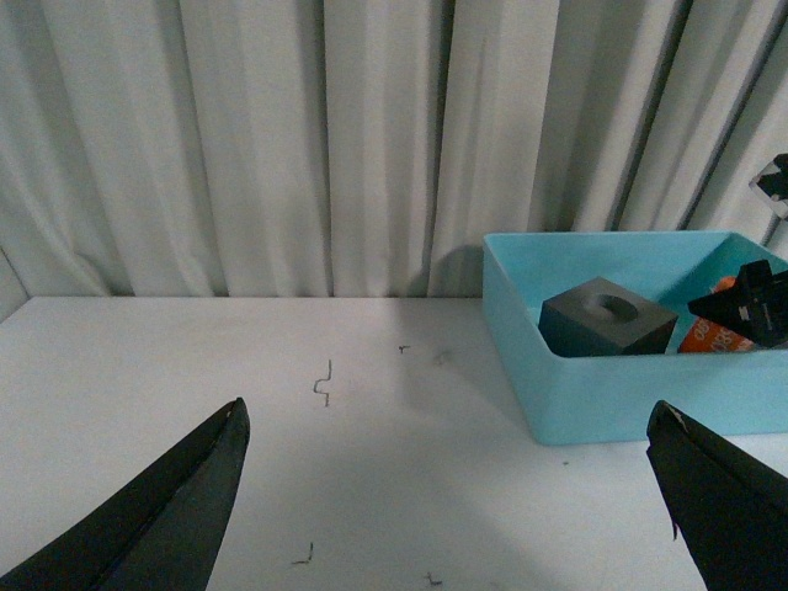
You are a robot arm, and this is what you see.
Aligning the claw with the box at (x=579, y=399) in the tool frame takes 5 in right and 8 in down.
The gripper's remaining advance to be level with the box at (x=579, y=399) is 9 in.
